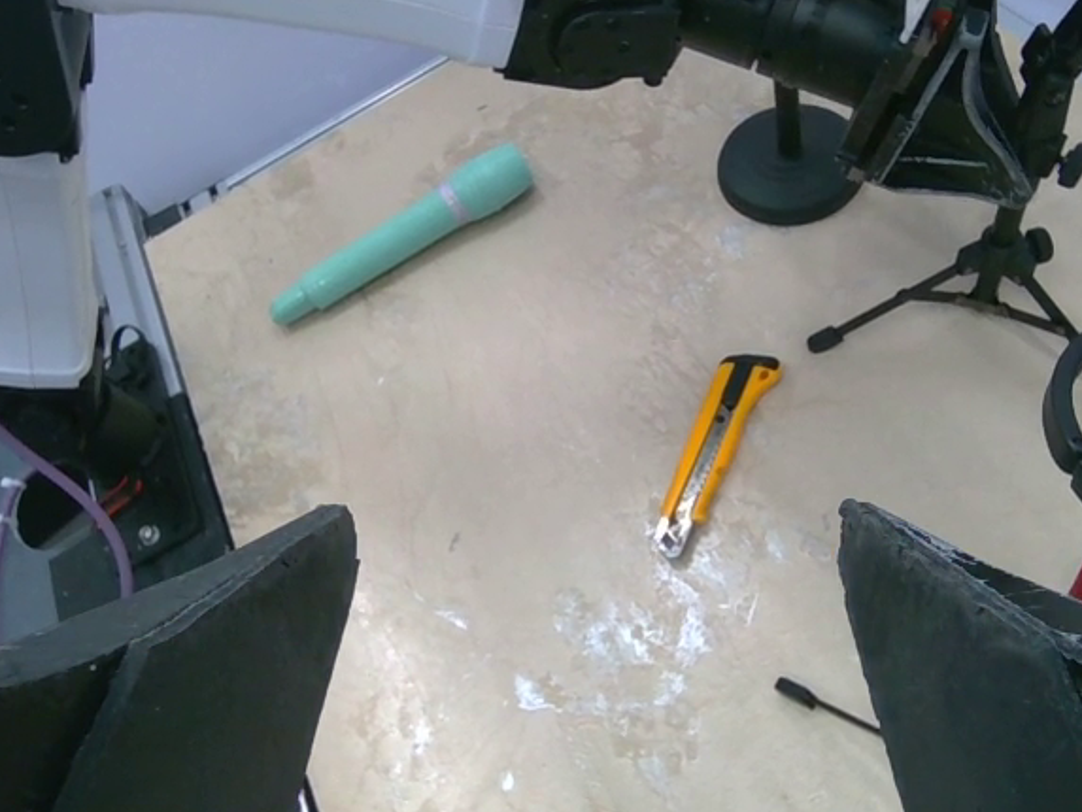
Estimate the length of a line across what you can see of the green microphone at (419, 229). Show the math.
True size: about 23.6 cm
Opposite edges: (277, 324), (526, 158)
Size in pixels = sqrt((526 - 277)^2 + (324 - 158)^2) = 299 px
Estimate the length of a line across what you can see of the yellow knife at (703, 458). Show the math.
True size: about 14.0 cm
Opposite edges: (657, 548), (757, 356)
Size in pixels = sqrt((757 - 657)^2 + (548 - 356)^2) = 216 px
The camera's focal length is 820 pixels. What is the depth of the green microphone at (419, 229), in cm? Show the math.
Distance from the camera = focal length * true size / size in pixels = 820 * 23.6 / 299 = 64.7 cm
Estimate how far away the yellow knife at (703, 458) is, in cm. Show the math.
Distance from the camera = focal length * true size / size in pixels = 820 * 14.0 / 216 = 53.1 cm
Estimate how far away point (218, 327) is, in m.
0.681
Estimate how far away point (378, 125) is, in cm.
75.9
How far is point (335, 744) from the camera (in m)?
0.493
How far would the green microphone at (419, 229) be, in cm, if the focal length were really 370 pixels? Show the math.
Distance from the camera = focal length * true size / size in pixels = 370 * 23.6 / 299 = 29.2 cm
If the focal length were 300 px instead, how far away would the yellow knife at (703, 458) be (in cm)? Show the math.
Distance from the camera = focal length * true size / size in pixels = 300 * 14.0 / 216 = 19.4 cm
